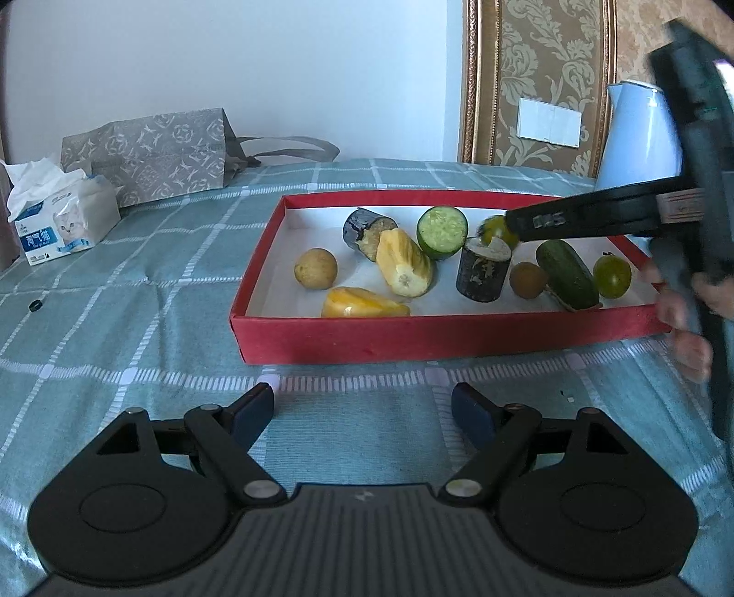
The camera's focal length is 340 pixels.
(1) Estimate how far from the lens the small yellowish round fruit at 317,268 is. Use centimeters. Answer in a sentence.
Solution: Looking through the camera, the small yellowish round fruit at 317,268 is about 22 cm away.
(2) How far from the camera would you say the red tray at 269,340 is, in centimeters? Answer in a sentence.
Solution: The camera sees the red tray at 269,340 at a depth of 17 cm.
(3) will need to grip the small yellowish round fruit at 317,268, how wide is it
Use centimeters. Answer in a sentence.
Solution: The estimated width of the small yellowish round fruit at 317,268 is 3 cm.
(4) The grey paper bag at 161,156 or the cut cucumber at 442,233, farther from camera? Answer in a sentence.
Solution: Between the grey paper bag at 161,156 and the cut cucumber at 442,233, the greater distance from the camera belongs to the grey paper bag.
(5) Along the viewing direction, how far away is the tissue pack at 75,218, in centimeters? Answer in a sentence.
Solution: The camera sees the tissue pack at 75,218 at a depth of 29 cm.
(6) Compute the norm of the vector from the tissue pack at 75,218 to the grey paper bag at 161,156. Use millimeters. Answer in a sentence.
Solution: The tissue pack at 75,218 and the grey paper bag at 161,156 are 160 mm apart.
